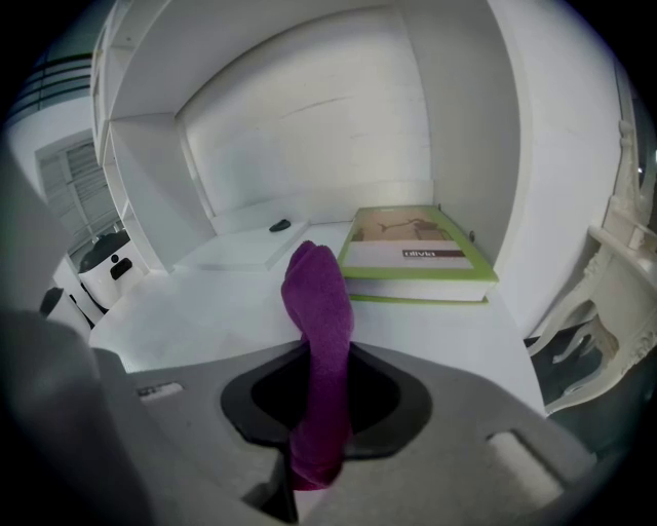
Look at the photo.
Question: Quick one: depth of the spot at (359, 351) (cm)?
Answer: 8.4 cm.

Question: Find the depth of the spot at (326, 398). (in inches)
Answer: 2.9 in.

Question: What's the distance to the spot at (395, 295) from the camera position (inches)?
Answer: 5.6 in.

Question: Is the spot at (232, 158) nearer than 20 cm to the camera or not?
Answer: Nope.

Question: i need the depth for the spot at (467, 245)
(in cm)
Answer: 14.7 cm.

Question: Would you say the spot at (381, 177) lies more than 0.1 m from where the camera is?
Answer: Yep.

